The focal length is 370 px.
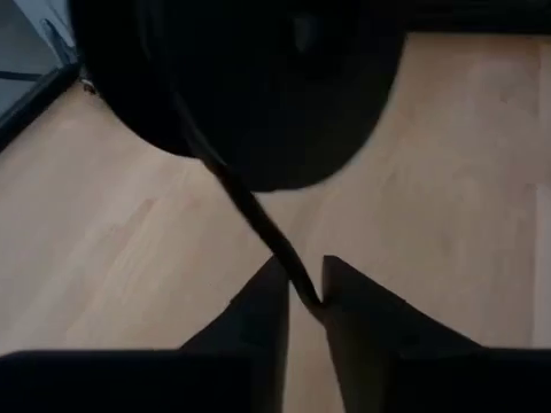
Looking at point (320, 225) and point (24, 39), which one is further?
point (24, 39)

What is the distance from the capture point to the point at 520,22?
32.5cm

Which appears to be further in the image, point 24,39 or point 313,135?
point 24,39

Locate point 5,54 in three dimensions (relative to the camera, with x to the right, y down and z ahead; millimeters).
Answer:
(-1774, -998, 2397)

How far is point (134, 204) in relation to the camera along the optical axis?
0.971 ft

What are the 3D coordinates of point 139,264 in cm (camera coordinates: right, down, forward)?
(-9.6, 4.1, 25.9)

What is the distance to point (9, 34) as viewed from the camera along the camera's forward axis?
2.598 m

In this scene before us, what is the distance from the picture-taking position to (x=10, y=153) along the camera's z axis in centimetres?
37.4

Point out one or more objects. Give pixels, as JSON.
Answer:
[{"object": "cord", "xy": [247, 208]}]

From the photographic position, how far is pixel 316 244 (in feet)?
0.795

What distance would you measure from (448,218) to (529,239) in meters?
0.045

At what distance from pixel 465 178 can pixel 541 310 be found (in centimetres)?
9.4

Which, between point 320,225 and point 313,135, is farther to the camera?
point 320,225

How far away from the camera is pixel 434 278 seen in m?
0.214

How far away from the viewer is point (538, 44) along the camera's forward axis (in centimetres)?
31.8

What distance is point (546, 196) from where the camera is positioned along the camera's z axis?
0.758 feet

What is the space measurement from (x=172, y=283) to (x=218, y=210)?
0.063 metres

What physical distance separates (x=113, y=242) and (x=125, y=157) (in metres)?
0.092
